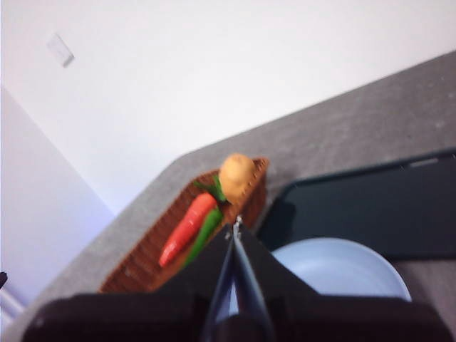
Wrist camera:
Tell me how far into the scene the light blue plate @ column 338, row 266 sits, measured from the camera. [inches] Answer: About 13.2 in.
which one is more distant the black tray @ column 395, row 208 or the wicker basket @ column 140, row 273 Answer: the wicker basket
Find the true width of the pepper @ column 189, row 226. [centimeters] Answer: Probably around 3.1 cm.
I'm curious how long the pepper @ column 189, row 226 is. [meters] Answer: I'd say 0.138 m.
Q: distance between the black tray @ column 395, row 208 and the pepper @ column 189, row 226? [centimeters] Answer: Roughly 30.9 cm.
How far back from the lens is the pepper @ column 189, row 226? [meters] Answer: I'd estimate 0.529 m.
